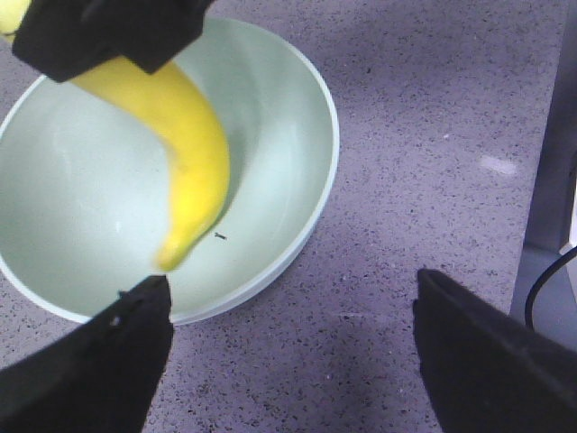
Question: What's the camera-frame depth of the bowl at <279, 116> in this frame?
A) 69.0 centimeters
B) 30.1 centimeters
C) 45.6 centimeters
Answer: B

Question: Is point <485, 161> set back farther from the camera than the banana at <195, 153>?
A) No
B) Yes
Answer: B

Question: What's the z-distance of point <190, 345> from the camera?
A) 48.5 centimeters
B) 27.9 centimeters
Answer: B

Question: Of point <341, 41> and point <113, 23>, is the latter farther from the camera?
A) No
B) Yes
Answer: A

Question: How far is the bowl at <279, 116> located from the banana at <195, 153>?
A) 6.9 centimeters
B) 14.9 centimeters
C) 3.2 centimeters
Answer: A

